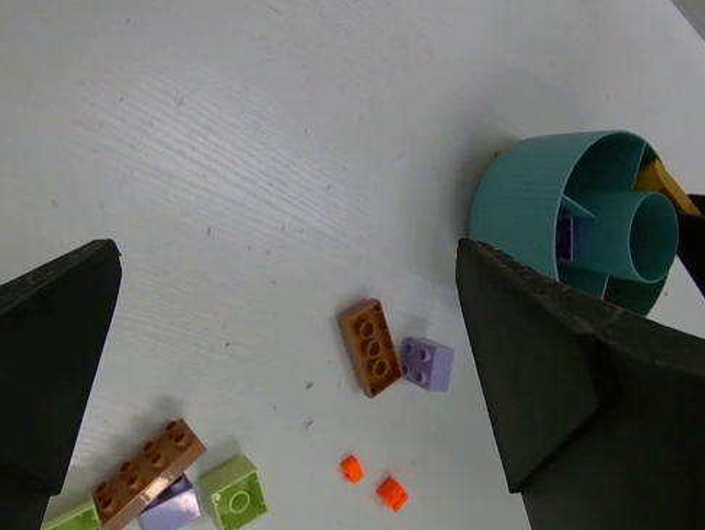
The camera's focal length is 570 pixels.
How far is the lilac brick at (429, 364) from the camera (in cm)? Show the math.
Physical size: about 3.5 cm
Opposite edges: (403, 360), (452, 368)
Size in the image = sqrt((452 - 403)^2 + (368 - 360)^2) = 50 px
Distance from the camera = focal length * physical size / size in the image = 570 * 3.5 / 50 = 39.9 cm
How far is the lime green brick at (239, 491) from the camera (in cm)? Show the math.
Physical size: about 3.1 cm
Opposite edges: (210, 504), (258, 484)
Size in the image = sqrt((258 - 210)^2 + (504 - 484)^2) = 52 px
Distance from the camera = focal length * physical size / size in the image = 570 * 3.1 / 52 = 34.0 cm
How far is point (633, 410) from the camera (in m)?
0.07
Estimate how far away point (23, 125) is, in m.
0.30
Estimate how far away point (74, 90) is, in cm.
30.9
